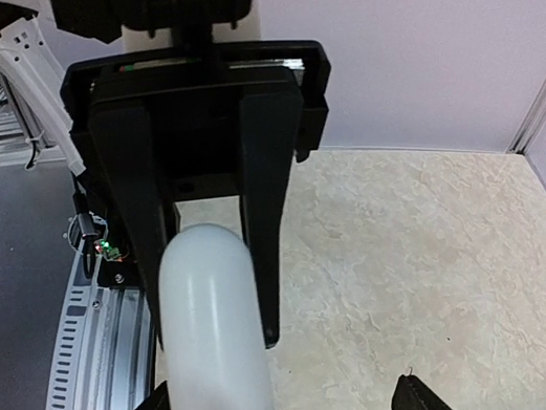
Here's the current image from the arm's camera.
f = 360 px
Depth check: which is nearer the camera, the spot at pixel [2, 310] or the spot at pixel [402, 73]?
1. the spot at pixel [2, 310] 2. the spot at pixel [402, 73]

1

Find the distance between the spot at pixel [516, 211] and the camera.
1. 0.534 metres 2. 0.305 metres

1

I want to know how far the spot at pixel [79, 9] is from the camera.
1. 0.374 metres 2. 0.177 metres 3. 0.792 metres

2

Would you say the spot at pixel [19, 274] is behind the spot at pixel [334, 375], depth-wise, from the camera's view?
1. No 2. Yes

2

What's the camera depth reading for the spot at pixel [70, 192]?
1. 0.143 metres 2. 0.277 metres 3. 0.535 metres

3

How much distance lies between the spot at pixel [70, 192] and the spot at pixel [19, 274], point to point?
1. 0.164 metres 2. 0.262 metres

1

